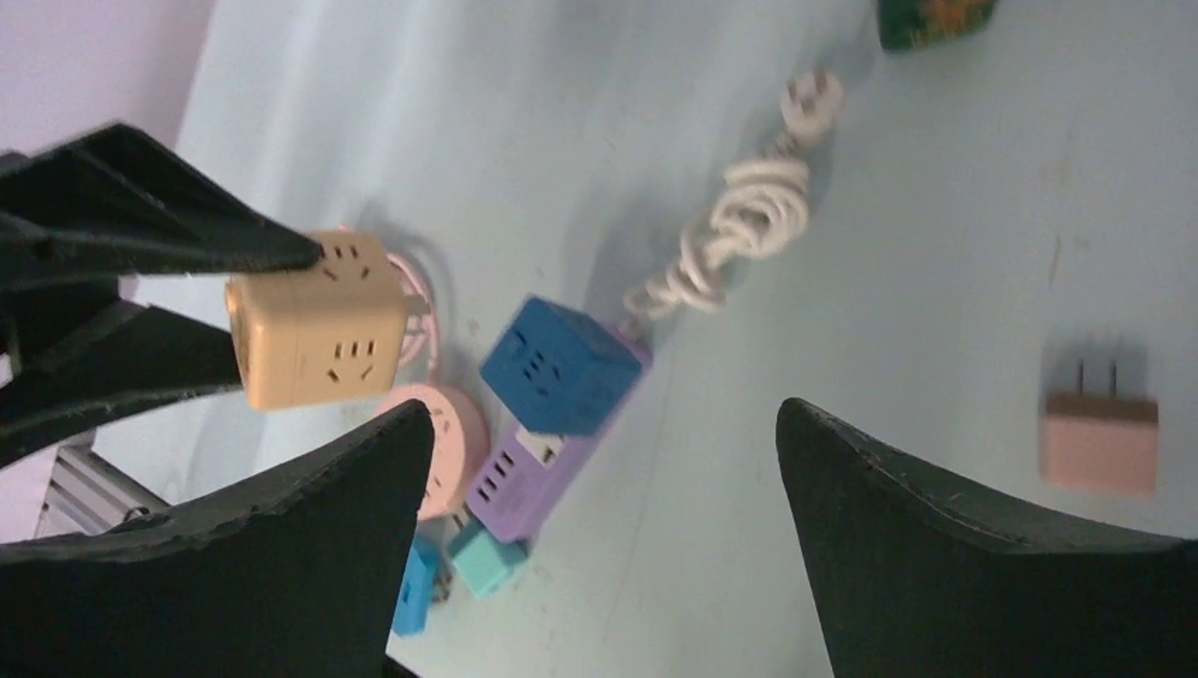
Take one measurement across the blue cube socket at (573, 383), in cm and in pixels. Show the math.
Actual span ~ 8.2 cm
Edges: (503, 335), (612, 410)
Span in pixels = sqrt((612 - 503)**2 + (410 - 335)**2) = 132 px
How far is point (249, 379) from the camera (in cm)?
23.1
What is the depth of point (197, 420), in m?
0.62
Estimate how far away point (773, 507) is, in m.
0.36
